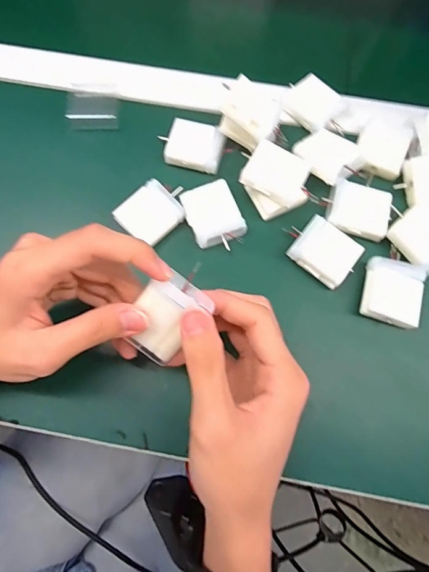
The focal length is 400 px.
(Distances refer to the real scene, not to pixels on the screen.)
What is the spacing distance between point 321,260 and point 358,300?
0.145 feet

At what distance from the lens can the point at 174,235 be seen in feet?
1.128

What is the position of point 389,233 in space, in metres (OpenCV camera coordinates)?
(0.144, -0.044, 0.341)

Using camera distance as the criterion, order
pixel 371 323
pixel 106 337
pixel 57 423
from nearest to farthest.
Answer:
pixel 106 337 < pixel 57 423 < pixel 371 323

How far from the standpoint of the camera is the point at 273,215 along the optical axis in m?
0.344

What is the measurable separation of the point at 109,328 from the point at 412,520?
3.357ft

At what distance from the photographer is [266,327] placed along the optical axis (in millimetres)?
252

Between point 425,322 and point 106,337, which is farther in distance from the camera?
point 425,322

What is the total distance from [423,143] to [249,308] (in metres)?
0.241

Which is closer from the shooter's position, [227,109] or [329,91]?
[227,109]

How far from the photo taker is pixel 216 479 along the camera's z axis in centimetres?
23.5

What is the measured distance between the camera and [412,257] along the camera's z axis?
0.334 meters

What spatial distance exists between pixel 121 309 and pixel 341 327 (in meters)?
0.191

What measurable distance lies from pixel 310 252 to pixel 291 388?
0.122 m

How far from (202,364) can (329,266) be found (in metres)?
0.154

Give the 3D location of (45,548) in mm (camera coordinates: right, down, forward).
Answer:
(-173, 266, 423)

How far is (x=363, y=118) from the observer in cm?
37.0

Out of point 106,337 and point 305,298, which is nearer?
point 106,337

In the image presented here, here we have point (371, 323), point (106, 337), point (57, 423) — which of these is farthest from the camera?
point (371, 323)

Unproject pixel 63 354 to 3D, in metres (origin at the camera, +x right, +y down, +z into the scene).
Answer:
(-0.088, 0.039, 0.233)

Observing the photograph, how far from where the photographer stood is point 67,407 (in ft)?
1.024

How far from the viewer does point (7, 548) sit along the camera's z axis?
39.7 cm

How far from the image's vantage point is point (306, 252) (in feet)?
1.076
